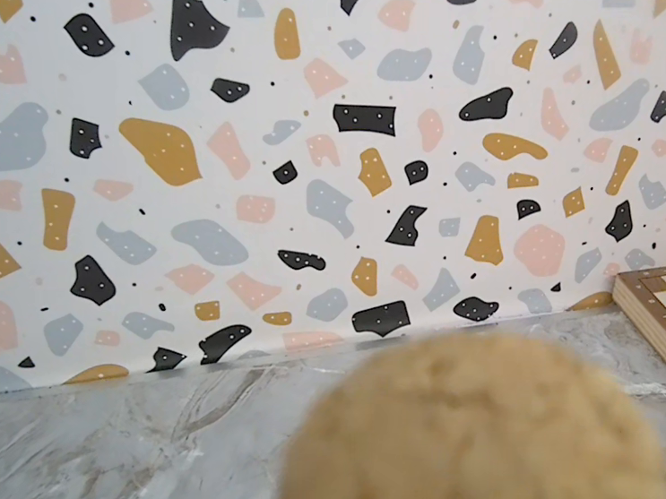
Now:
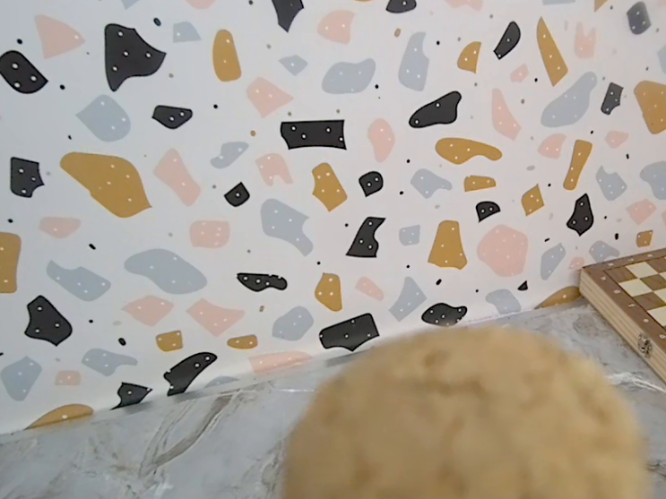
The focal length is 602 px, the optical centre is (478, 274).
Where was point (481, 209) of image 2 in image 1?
[522, 207]
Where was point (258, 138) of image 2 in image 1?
[311, 118]
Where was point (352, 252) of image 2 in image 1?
[392, 239]
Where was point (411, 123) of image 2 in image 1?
[461, 115]
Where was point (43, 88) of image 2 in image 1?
[109, 52]
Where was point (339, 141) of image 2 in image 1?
[389, 128]
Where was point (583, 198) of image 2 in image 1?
[624, 204]
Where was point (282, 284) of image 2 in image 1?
[321, 264]
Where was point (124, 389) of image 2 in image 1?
[159, 353]
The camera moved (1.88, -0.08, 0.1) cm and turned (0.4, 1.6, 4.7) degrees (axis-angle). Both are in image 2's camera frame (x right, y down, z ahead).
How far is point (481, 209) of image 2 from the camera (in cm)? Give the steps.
In image 1: (522, 207)
Lens distortion: small
Corrected for the turn = (522, 207) rotated by (-0.4, -1.6, -4.7) degrees = (500, 209)
Disparity in x = 500 - 481 = 19 px
Pixels from centre = 500 - 478 = 22 px
Depth = (focal length × move right - pixels from centre × move ahead) / disparity = (602 × 1.88 - 22 × 0.1) / 19 = (1131.76 - 2.2) / 19 = 1129.56 / 19 = 59.5 cm
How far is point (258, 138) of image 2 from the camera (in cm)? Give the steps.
In image 1: (311, 118)
Lens distortion: small, but non-square pixels can throw off triangulation
Depth ≈ 49.4 cm
